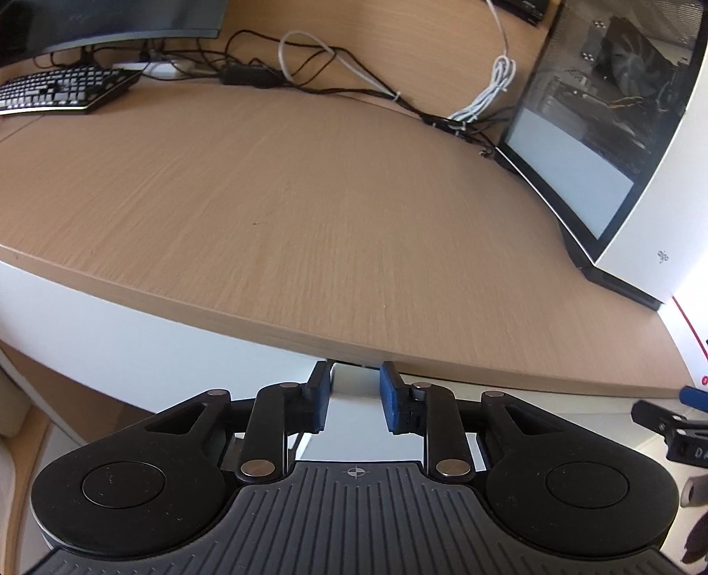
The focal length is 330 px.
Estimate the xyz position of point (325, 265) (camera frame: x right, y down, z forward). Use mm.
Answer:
(-16, -17, 190)

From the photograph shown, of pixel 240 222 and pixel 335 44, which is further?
pixel 335 44

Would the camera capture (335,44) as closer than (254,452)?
No

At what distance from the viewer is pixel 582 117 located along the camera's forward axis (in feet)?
0.93

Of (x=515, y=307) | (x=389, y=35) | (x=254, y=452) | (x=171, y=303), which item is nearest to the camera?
(x=254, y=452)

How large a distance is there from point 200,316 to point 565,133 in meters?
0.43

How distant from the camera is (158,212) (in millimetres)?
181

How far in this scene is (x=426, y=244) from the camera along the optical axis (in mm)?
232

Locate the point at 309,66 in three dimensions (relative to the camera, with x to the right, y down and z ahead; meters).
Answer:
(-0.067, -0.351, 0.418)

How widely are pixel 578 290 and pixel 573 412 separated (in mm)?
129

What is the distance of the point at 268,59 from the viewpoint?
407 millimetres

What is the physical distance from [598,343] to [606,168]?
189 millimetres

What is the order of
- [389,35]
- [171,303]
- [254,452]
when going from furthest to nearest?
[389,35] → [171,303] → [254,452]

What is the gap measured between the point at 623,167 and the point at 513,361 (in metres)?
0.25

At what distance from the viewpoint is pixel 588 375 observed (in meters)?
0.19

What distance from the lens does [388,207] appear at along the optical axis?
0.25 meters

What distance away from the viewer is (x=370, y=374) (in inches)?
6.30

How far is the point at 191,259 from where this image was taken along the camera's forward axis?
164 millimetres

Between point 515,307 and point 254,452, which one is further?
point 515,307

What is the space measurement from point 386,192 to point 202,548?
0.27 m

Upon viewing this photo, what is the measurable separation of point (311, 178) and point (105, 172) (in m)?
0.17

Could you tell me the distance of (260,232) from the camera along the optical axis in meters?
0.19

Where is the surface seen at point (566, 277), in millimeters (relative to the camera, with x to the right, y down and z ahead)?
(202, -17, 268)
